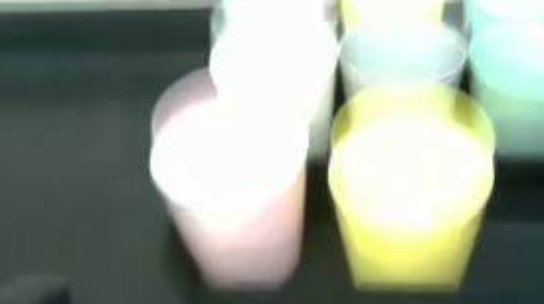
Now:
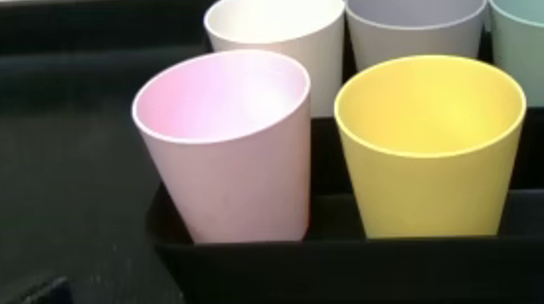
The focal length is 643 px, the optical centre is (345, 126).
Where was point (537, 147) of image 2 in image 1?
[502, 190]
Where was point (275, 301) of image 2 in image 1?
out of view
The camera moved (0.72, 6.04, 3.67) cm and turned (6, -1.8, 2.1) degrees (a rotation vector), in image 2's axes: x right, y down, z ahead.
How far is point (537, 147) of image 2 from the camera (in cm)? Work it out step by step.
In image 1: (502, 190)
Lens distortion: small
Corrected for the turn = (502, 190) rotated by (-6, 1.8, -2.1) degrees = (530, 253)
Parallax in y = 253 - 147 = 106 px
Pixels from centre = 253 - 126 = 127 px
Depth = (focal length * move down - pixels from centre * move ahead) / parallax = (643 * 6.04 - 127 * 3.67) / 106 = (3883.72 - 466.09) / 106 = 3417.63 / 106 = 32.2 cm
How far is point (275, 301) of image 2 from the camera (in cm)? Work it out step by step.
In image 1: out of view, so can't triangulate
Depth by eye ~ 28.2 cm
